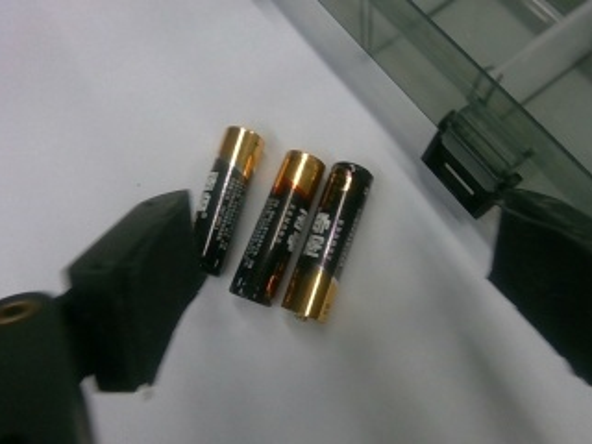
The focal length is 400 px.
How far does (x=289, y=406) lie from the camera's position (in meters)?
0.12

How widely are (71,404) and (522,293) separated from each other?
0.08 meters

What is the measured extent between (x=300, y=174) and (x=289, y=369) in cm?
6.0

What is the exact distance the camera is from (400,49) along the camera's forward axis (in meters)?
0.12

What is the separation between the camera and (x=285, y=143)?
0.14 meters

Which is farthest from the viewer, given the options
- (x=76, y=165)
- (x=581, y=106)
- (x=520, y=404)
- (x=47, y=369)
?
(x=76, y=165)

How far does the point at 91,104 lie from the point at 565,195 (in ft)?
0.54

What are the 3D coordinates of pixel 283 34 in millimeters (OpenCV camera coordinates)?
(-4, -72, 154)

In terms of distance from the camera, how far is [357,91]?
0.14 metres

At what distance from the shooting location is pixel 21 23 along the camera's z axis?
0.18m

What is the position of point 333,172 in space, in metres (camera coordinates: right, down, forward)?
(0.012, -0.015, 0.125)

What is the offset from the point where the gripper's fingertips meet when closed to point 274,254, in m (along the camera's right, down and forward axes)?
(-0.021, 0.003, 0.010)

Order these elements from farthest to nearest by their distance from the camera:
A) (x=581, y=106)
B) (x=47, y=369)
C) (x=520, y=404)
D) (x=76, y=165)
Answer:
(x=76, y=165), (x=581, y=106), (x=520, y=404), (x=47, y=369)

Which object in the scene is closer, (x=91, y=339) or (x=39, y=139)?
(x=91, y=339)

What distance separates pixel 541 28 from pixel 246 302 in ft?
0.46

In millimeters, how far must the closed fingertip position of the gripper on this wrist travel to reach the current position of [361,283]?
20

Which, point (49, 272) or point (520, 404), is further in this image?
point (49, 272)

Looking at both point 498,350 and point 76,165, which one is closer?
point 498,350

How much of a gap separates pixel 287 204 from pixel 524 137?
0.07 metres

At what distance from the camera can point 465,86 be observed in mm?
100

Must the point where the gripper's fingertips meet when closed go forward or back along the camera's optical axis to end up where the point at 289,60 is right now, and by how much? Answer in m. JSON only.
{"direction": "forward", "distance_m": 0.039}

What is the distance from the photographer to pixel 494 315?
0.12m

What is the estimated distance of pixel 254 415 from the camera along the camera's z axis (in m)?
0.12

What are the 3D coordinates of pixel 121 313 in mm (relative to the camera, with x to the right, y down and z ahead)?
(-28, 15, 67)

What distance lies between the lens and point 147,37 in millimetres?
165

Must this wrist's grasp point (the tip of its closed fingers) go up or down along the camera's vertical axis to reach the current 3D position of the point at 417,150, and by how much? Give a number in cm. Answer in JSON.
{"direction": "up", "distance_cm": 3.0}

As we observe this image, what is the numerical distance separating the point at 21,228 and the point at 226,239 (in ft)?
0.27
